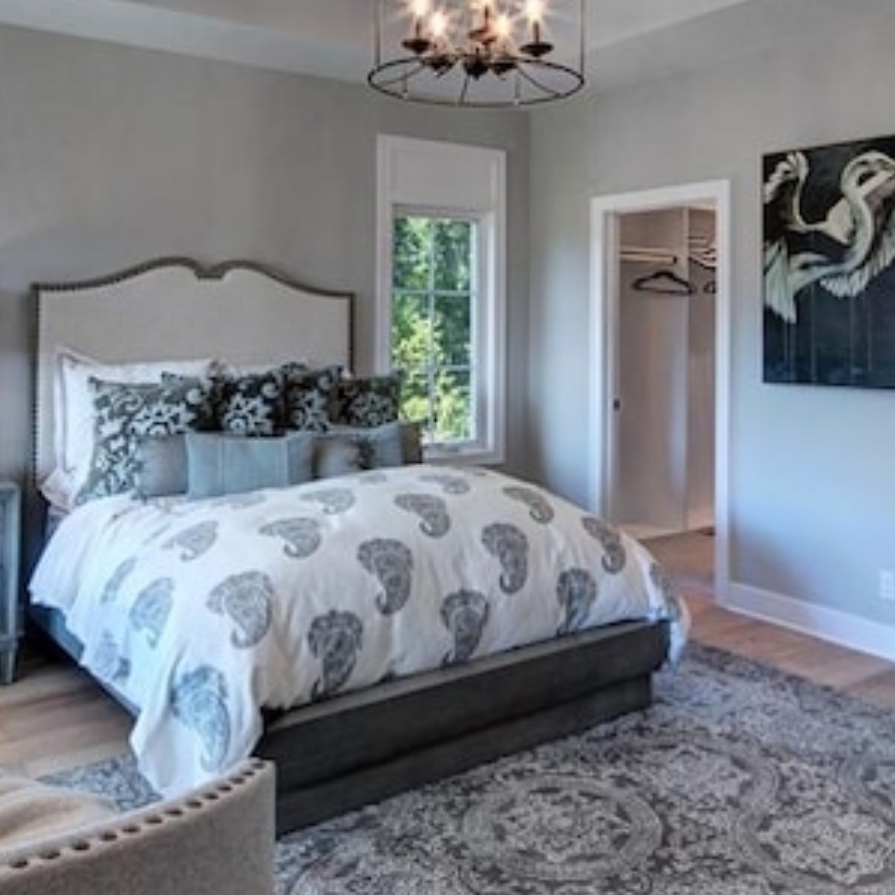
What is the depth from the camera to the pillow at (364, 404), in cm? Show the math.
Edges: (336, 401), (400, 401)
True size parallel to the image plane: about 29.0 cm
Size in the image = 400 - 336 = 64 px
Focal length: about 1030 px
Distance from the camera = focal length * true size / size in the image = 1030 * 29.0 / 64 = 466.7 cm
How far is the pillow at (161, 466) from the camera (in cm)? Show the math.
Edges: (161, 436), (161, 498)
True size parallel to the image plane: about 23.5 cm
Size in the image = 498 - 436 = 62 px
Distance from the camera = focal length * true size / size in the image = 1030 * 23.5 / 62 = 390.4 cm
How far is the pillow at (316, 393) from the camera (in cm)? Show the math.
Edges: (310, 365), (310, 431)
True size parallel to the image plane: about 28.3 cm
Size in the image = 431 - 365 = 66 px
Distance from the camera = focal length * true size / size in the image = 1030 * 28.3 / 66 = 441.7 cm
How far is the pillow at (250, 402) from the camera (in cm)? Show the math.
Edges: (214, 402), (285, 402)
True size parallel to the image plane: about 29.2 cm
Size in the image = 285 - 214 = 71 px
Distance from the camera = focal length * true size / size in the image = 1030 * 29.2 / 71 = 423.6 cm
